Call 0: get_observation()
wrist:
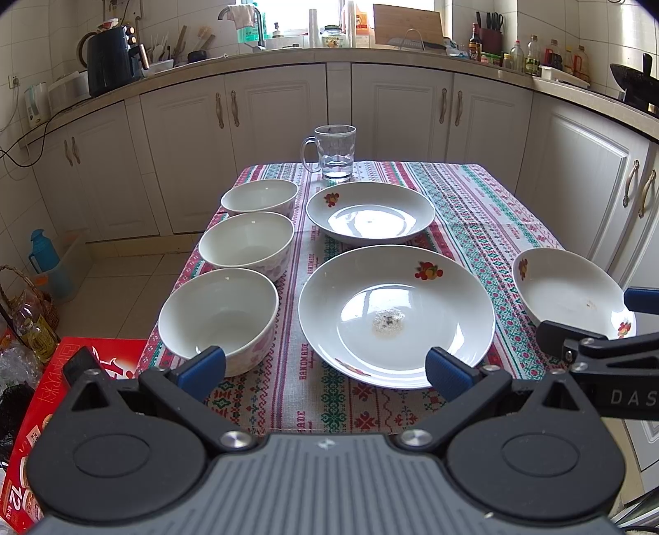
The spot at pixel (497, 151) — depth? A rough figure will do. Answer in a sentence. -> The spot at pixel (497, 151) lies at roughly 106 cm from the camera.
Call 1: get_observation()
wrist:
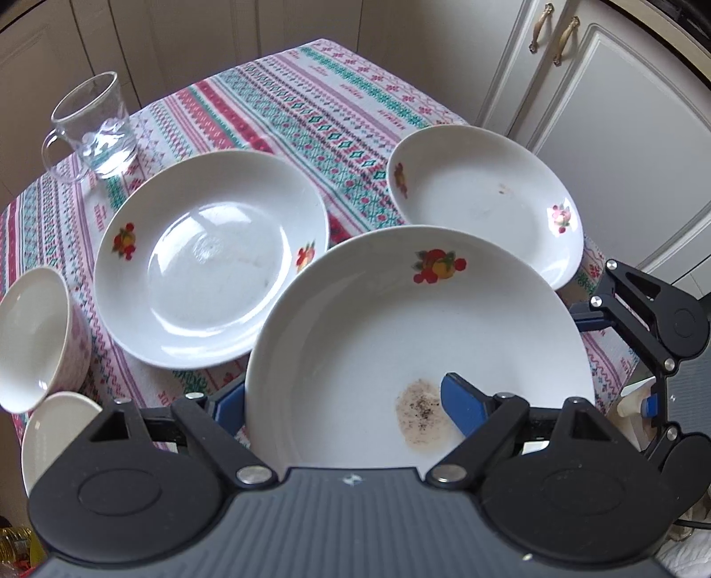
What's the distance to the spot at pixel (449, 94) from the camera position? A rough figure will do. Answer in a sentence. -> The estimated depth of the spot at pixel (449, 94) from the camera is 80 cm.
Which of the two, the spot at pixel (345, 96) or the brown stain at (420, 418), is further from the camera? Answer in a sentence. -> Between the spot at pixel (345, 96) and the brown stain at (420, 418), the more distant from the lens is the spot at pixel (345, 96).
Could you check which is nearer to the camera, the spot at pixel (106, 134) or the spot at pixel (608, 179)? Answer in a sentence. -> The nearer to the camera, of the spot at pixel (106, 134) and the spot at pixel (608, 179), is the spot at pixel (106, 134).
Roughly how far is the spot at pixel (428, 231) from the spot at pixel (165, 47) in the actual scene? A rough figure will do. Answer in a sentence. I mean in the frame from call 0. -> The distance from the spot at pixel (428, 231) to the spot at pixel (165, 47) is 161 cm.
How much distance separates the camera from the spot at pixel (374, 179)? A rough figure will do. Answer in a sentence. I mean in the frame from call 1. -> The spot at pixel (374, 179) appears at a camera distance of 28 cm.
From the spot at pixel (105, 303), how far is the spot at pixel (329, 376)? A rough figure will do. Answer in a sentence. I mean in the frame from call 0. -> The segment joining the spot at pixel (105, 303) and the spot at pixel (329, 376) has a length of 136 cm.
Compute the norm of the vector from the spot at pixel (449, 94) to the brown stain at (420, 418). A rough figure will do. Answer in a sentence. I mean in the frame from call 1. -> As the crow flies, the spot at pixel (449, 94) to the brown stain at (420, 418) is 95 cm.
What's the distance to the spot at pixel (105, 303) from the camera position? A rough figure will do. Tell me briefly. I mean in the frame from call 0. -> The depth of the spot at pixel (105, 303) is 115 cm.
